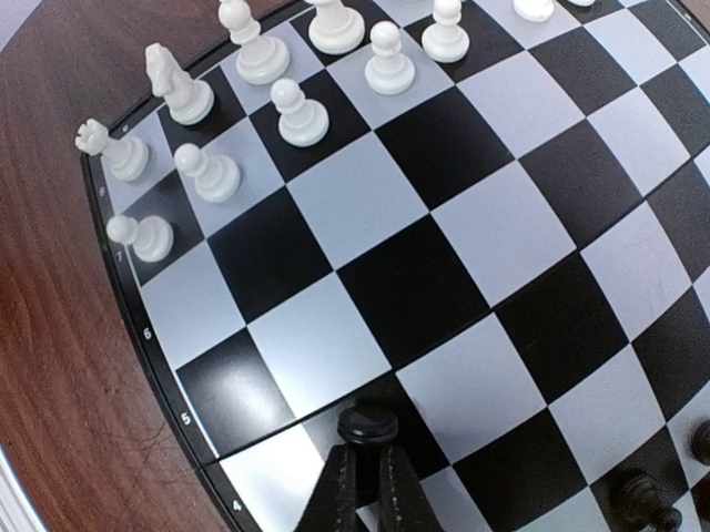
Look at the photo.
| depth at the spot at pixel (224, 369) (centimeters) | 10.7 |
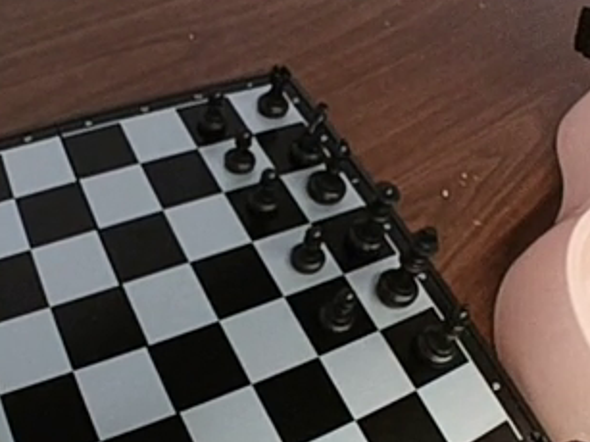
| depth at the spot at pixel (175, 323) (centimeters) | 26.4 |
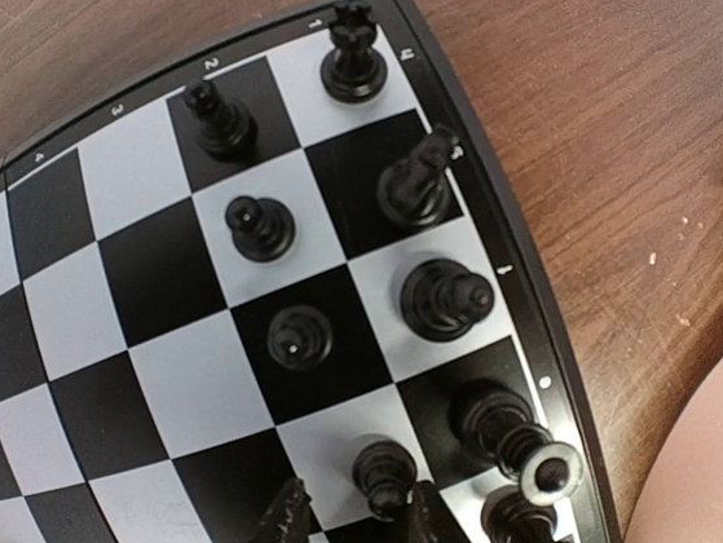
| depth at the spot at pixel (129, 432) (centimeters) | 10.2 |
